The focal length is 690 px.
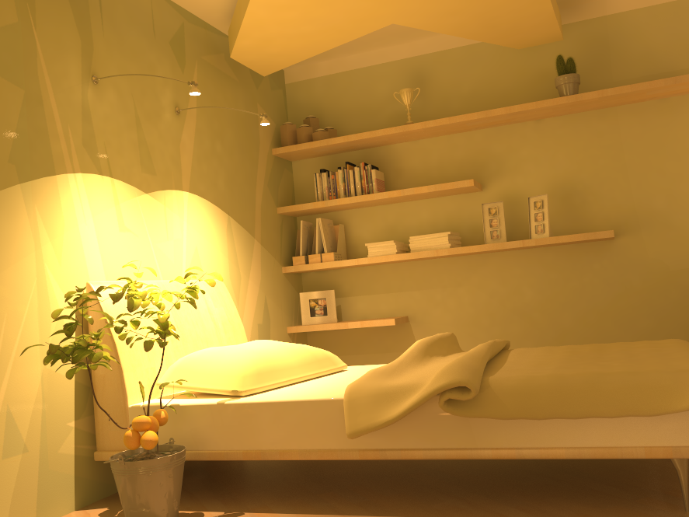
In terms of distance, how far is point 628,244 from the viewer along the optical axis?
4098mm

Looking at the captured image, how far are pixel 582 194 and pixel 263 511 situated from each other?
9.13ft

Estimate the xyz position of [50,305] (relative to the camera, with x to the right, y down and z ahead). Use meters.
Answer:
(-1.14, 0.18, 2.70)

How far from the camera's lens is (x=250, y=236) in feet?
13.9

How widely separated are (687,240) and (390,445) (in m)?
2.58

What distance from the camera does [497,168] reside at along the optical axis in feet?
14.4

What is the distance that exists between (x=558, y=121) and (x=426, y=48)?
3.30 ft

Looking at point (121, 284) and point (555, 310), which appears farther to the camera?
point (555, 310)

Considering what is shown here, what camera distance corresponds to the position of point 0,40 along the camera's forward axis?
2.61 metres

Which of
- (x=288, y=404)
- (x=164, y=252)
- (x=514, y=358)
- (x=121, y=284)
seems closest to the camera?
(x=288, y=404)

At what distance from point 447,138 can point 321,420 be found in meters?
2.60

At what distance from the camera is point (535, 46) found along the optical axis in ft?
14.2

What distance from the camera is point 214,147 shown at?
13.0 feet

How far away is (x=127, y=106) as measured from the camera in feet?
10.7

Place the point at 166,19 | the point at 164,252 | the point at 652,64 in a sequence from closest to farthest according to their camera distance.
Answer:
1. the point at 164,252
2. the point at 166,19
3. the point at 652,64

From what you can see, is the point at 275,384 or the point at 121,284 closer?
the point at 275,384

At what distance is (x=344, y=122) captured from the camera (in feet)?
15.7

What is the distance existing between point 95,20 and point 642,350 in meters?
2.73

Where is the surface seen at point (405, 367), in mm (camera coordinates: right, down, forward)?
(239, 424, 2683)

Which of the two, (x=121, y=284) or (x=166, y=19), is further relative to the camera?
(x=166, y=19)

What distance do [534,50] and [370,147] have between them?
1215 mm

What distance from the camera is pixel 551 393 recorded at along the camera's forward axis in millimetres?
2109

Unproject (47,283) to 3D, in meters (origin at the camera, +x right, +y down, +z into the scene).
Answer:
(-1.15, 0.10, 2.70)
